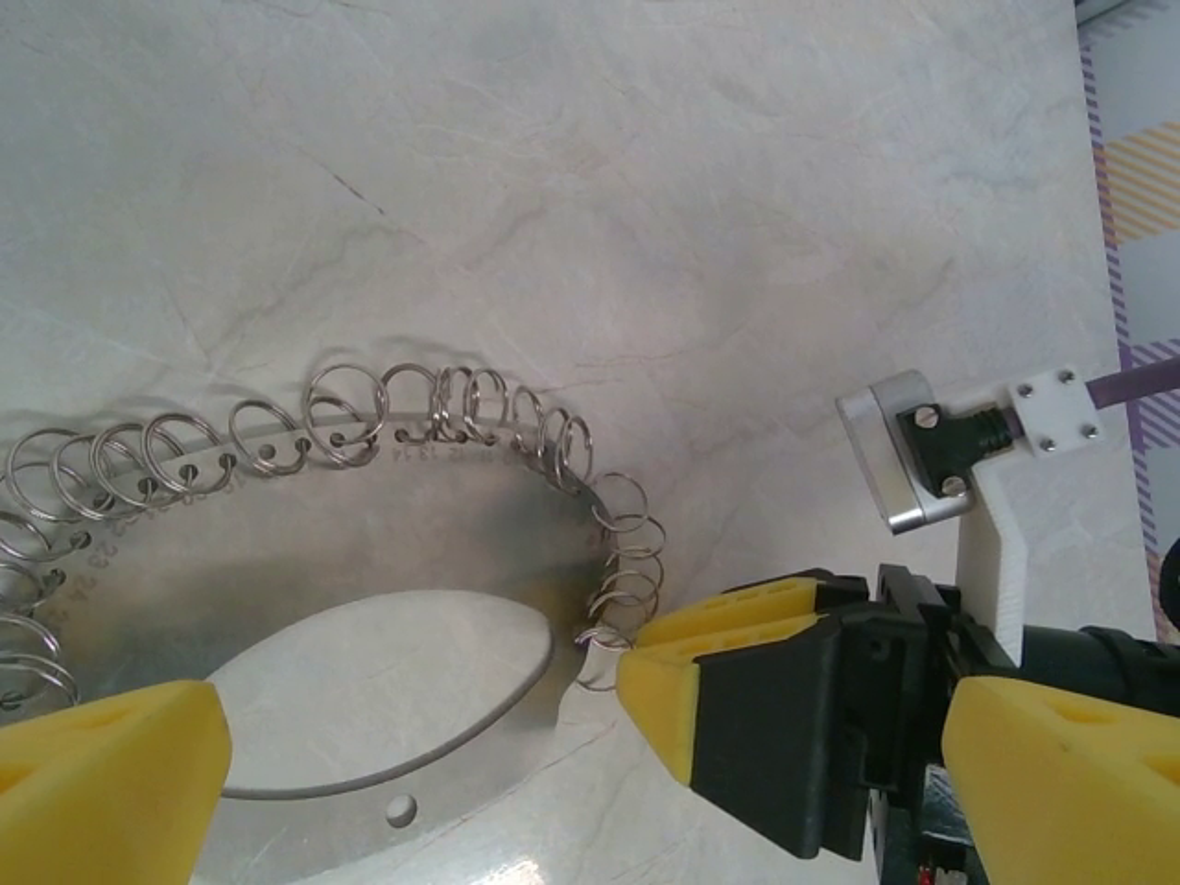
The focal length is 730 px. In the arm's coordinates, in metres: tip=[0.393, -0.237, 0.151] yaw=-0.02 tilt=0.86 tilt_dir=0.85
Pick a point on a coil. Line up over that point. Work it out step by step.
Coil: pixel (133, 471)
Spot straight below the gripper: (300, 640)
Error right in the image ≈ -0.042 m
Error up in the image ≈ 0.043 m
Image right, in the arm's axes = (cos(yaw), sin(yaw)) = (cos(-0.02), sin(-0.02)) = (1.000, -0.020)
Image up, in the arm's axes = (-sin(yaw), cos(yaw)) = (0.020, 1.000)
Move = error right × image right + error up × image up = -0.042 × (1.000, -0.020) + 0.043 × (0.020, 1.000) = (-0.041, 0.044) m
Goal = tip + move = (0.393, -0.237) + (-0.041, 0.044) = (0.352, -0.193) m
Distance to move = √((-0.041)² + 0.044²) = 0.060 m
Already lined up (within 0.02 m)? 0.060 ≥ 0.02, so no
